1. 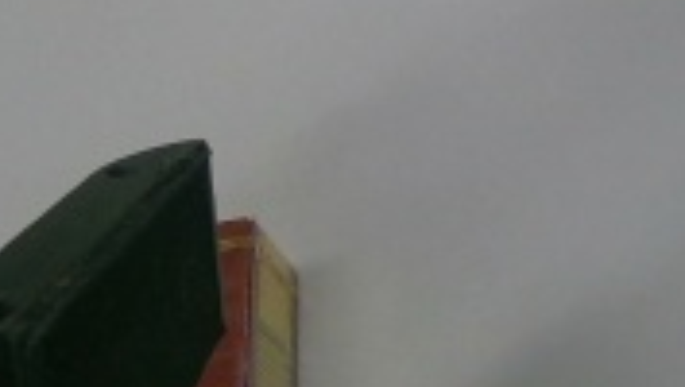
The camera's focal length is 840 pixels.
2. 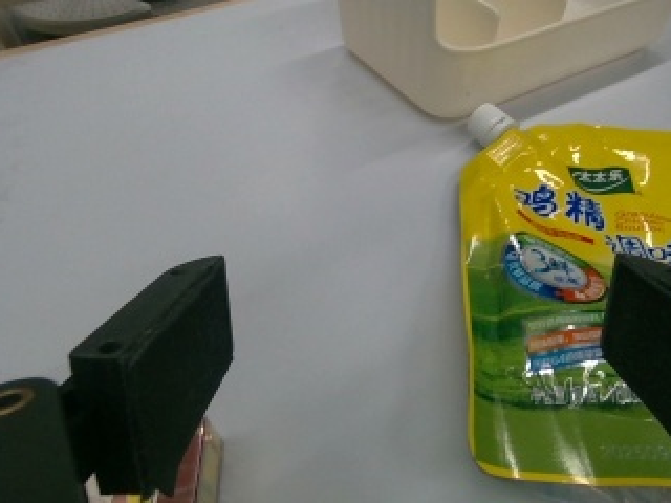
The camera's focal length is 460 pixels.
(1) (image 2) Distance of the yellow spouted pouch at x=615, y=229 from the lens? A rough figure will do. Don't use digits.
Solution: twenty centimetres
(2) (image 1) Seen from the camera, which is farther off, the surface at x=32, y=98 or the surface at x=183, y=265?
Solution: the surface at x=32, y=98
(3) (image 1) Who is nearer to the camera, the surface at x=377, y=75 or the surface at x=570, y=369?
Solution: the surface at x=570, y=369
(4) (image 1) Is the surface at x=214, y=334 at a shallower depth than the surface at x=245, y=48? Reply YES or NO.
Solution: YES
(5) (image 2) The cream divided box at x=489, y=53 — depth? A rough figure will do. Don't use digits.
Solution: twenty-three centimetres
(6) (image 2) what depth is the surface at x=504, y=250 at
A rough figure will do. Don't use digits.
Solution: eighteen centimetres
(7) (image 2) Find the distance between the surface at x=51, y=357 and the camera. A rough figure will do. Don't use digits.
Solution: eighteen centimetres
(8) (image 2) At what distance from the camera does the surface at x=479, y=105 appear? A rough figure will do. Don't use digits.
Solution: twenty-six centimetres
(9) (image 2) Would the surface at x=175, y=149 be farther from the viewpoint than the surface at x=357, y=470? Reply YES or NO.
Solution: YES
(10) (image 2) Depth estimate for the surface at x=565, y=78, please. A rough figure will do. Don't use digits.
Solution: thirty centimetres
